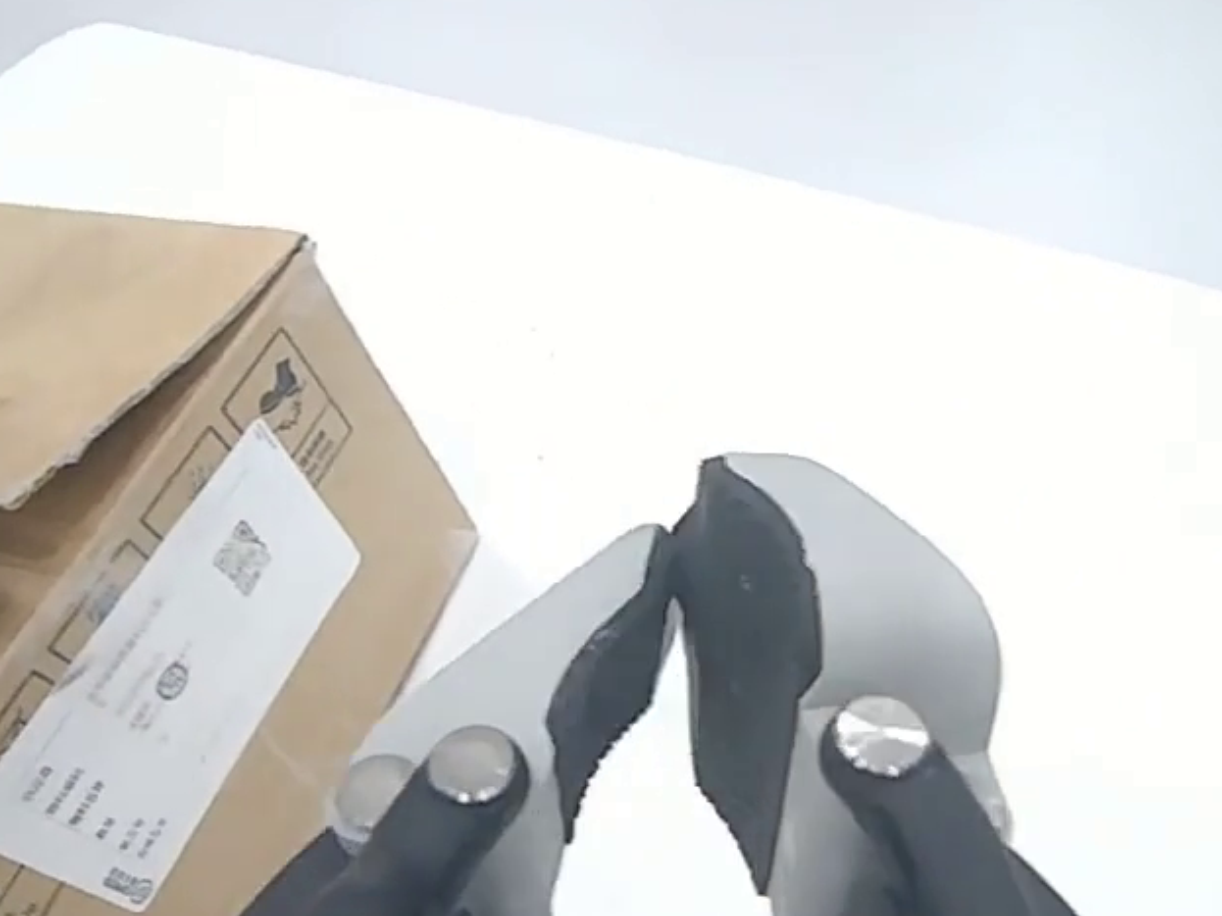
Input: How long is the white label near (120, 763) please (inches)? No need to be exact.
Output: 5 in.
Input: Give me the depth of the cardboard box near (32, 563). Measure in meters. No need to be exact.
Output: 0.23 m.
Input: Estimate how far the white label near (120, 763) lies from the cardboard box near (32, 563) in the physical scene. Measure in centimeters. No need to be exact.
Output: 6 cm.
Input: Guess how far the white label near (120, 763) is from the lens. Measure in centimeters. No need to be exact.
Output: 26 cm.
